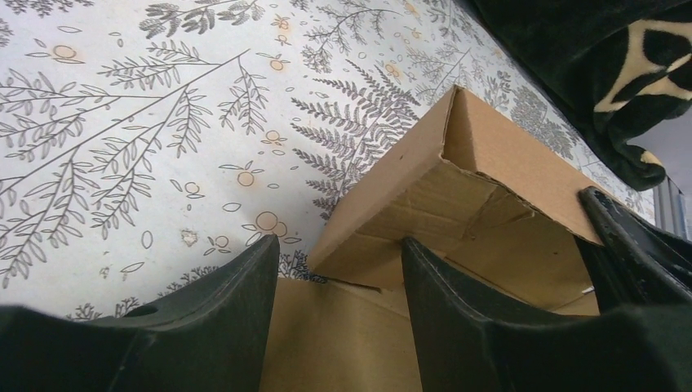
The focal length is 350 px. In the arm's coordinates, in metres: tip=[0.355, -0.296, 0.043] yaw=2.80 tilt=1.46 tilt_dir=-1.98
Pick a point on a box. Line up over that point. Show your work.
Box: pixel (490, 163)
Spot straight below the gripper: (342, 243)
Offset right in the picture ≈ 0.024 m
Offset up in the picture ≈ 0.011 m
Picture right, in the arm's axes = (cos(yaw), sin(yaw)) = (cos(2.80), sin(2.80)) = (-0.942, 0.335)
Picture up, in the arm's axes = (-sin(yaw), cos(yaw)) = (-0.335, -0.942)
Move = offset right * picture right + offset up * picture up = 0.024 * (-0.942, 0.335) + 0.011 * (-0.335, -0.942) = (-0.026, -0.002) m
Target = tip + move = (0.355, -0.296) + (-0.026, -0.002) = (0.329, -0.298) m
Length of the move = sqrt((-0.026)^2 + (-0.002)^2) = 0.026 m
Lined up already (within 0.02 m)? 0.026 >= 0.02, so no
